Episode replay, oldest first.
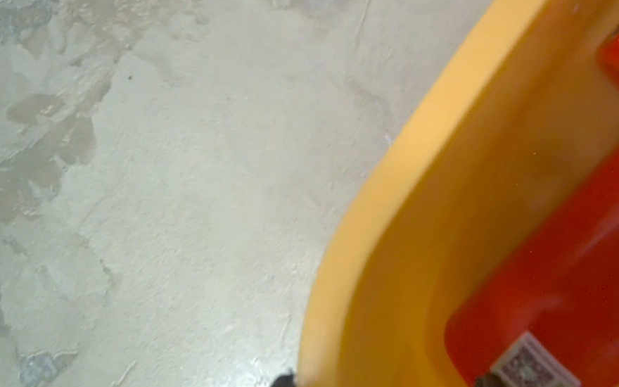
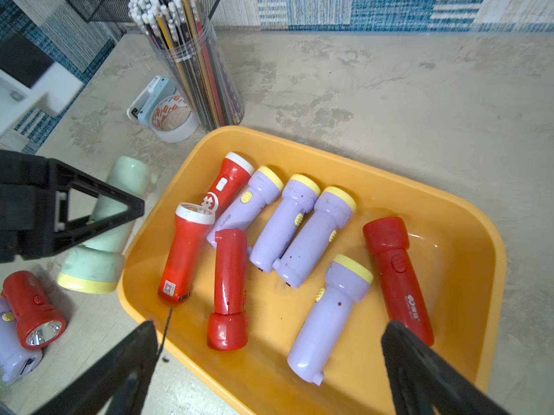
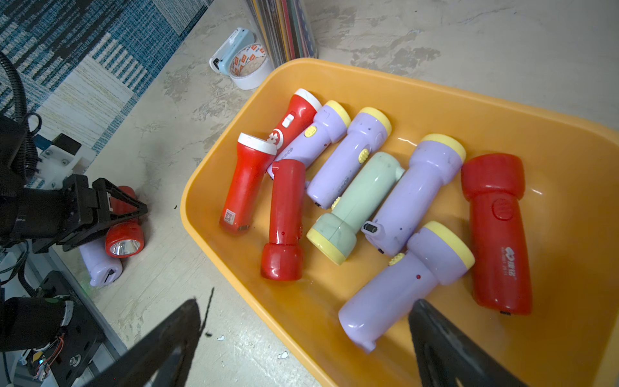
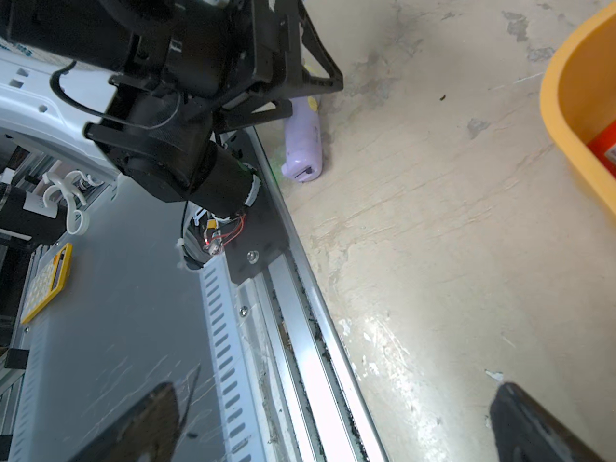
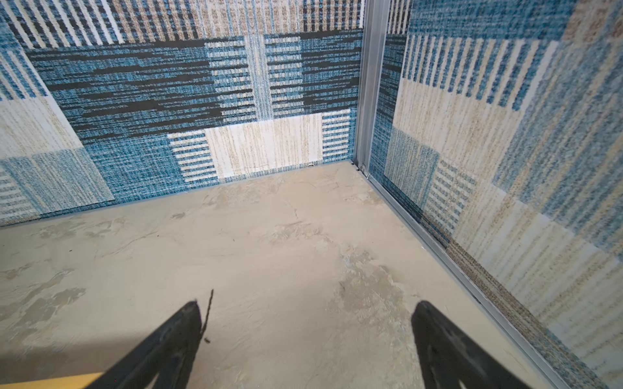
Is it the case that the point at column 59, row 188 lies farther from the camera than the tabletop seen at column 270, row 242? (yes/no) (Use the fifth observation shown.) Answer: yes
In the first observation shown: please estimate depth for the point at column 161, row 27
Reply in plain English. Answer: I'd estimate 7.7 inches.
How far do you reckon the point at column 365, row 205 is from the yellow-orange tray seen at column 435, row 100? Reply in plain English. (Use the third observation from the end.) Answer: 4.7 inches
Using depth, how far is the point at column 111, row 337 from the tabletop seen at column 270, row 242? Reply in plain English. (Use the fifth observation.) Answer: Around 8.2 inches, point to point.
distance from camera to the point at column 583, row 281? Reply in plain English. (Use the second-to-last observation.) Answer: About 6.9 inches.
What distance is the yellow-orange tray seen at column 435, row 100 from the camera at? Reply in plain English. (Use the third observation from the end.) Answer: Roughly 8.5 inches.
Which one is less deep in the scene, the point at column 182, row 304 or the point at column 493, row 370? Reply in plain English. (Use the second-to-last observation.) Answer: It looks like the point at column 493, row 370 is nearer.
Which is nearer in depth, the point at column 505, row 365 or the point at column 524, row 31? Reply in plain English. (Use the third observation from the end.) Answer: The nearer one is the point at column 505, row 365.
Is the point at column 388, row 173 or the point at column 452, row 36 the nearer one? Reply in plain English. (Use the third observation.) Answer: That's the point at column 388, row 173.
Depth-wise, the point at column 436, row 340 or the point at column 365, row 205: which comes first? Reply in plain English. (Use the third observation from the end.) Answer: It's the point at column 436, row 340.
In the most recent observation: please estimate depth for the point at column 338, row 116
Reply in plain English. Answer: It's 20.3 inches away.
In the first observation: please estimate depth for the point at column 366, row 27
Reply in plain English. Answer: That's 6.4 inches.
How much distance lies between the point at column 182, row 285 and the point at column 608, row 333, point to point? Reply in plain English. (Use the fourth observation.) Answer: approx 15.4 inches
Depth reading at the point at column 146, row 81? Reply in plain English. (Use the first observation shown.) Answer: Its depth is about 7.8 inches.
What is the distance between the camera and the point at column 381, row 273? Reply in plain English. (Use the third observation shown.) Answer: 8.0 inches, roughly.
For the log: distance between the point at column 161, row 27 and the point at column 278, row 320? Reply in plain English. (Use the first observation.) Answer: That's roughly 4.6 inches.
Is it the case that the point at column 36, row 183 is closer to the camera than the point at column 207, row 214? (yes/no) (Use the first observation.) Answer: no
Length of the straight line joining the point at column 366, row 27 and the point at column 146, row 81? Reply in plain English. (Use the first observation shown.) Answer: I get 3.6 inches.
